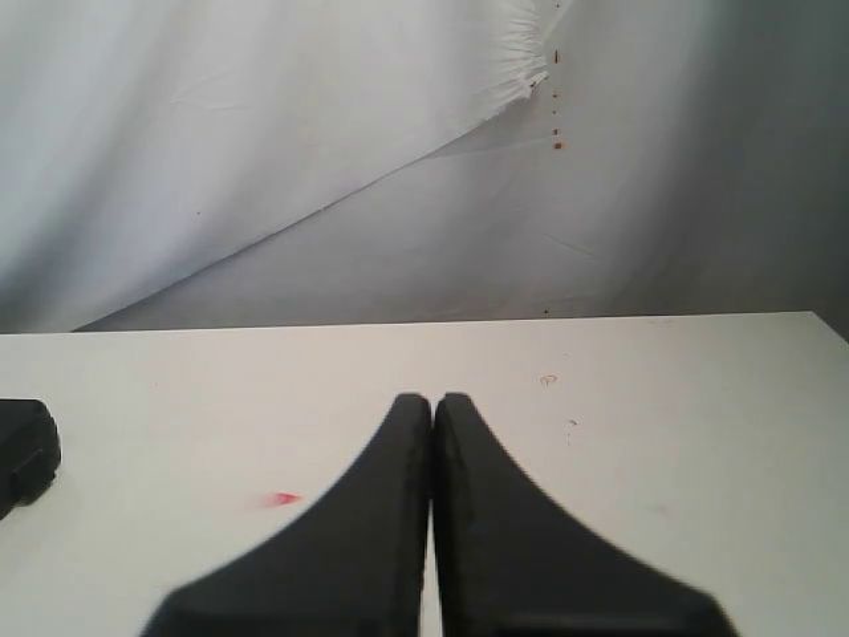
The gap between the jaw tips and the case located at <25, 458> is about 0.41 m.
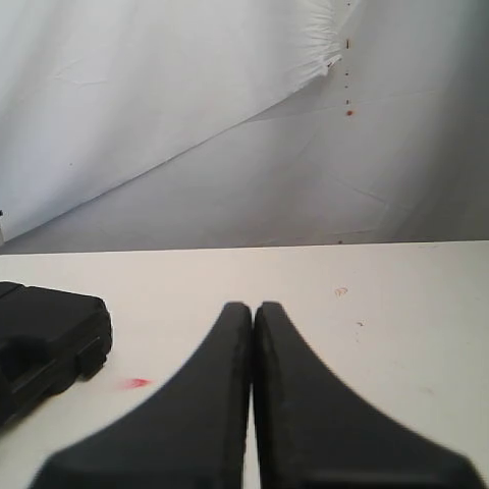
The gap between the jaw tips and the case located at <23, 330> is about 0.38 m.
